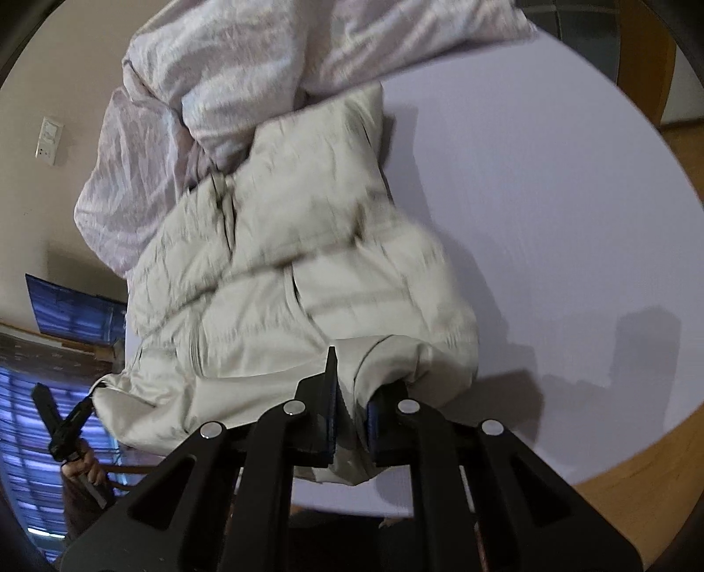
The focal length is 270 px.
depth excess of the crumpled pale pink sheet at (211, 79) over the jacket at (281, 273): 5.0 cm
depth at the spot at pixel (556, 353): 14.6 cm
the spot at pixel (322, 93) vs the spot at pixel (426, 69) closest: the spot at pixel (426, 69)
farther of the spot at pixel (441, 332) and the spot at pixel (499, 332): the spot at pixel (499, 332)
the spot at pixel (395, 324) camera depth: 15.8 cm
the spot at pixel (241, 297) camera range: 24.8 cm
